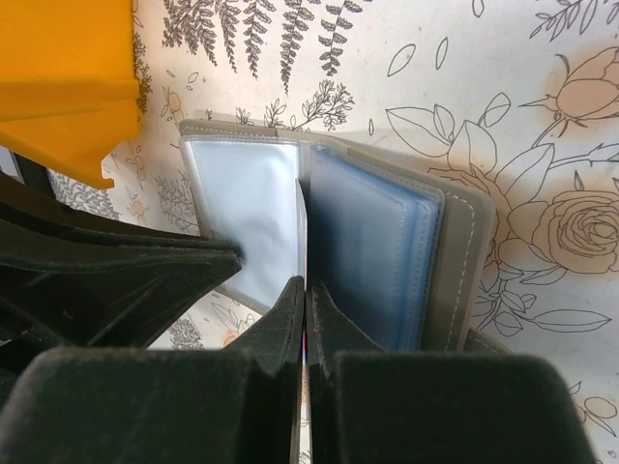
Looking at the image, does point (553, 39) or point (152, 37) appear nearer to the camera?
point (553, 39)

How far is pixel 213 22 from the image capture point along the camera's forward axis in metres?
0.17

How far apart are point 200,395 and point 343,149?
5.06 inches

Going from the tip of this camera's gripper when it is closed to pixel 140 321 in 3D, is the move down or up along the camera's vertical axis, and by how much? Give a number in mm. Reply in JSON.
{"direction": "down", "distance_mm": 23}

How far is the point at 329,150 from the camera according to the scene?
14.9 cm

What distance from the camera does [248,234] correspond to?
195 millimetres

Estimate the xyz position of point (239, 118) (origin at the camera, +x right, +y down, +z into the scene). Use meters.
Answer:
(-0.033, -0.055, 0.177)

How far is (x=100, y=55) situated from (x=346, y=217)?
157mm

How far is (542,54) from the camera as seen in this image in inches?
4.00

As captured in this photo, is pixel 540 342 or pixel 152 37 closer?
pixel 540 342

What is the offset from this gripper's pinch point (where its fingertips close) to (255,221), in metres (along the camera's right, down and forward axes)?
(-0.025, -0.027, 0.039)

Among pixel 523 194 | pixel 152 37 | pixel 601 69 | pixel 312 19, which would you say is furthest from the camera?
pixel 152 37

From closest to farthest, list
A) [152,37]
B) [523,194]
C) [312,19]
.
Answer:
[523,194] < [312,19] < [152,37]

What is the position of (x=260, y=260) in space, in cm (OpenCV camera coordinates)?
(-2.5, 1.3, 19.6)

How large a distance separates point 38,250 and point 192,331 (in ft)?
0.51

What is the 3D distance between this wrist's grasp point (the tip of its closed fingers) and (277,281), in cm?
4.7

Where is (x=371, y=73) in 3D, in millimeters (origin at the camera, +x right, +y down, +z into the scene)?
(22, -57, 132)

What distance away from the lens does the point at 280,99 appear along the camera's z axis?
15.9cm

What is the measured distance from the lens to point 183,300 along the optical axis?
0.634 feet

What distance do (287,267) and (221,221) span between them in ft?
0.15

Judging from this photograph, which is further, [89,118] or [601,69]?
[89,118]

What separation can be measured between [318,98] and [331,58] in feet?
0.05

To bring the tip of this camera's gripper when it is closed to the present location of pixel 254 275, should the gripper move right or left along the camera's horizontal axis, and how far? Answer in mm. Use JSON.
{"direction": "left", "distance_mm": 28}

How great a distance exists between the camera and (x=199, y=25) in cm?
17.2

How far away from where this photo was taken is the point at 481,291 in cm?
13.5

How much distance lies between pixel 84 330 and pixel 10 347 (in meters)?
0.03

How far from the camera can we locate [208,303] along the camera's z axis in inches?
9.92
